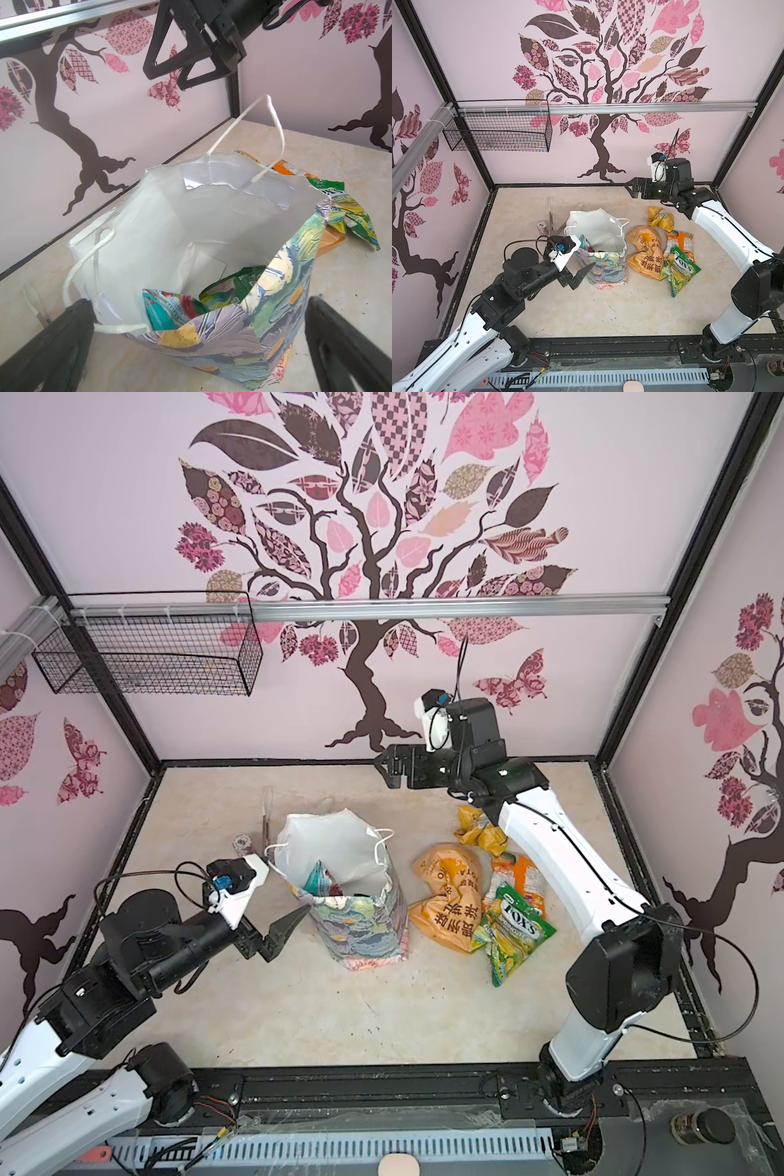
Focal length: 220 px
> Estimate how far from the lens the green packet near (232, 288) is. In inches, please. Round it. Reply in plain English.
14 inches or so.
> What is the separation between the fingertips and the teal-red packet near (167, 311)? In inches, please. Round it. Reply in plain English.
The gap is 9 inches.
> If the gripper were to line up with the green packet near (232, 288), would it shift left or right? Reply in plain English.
I'd say right.
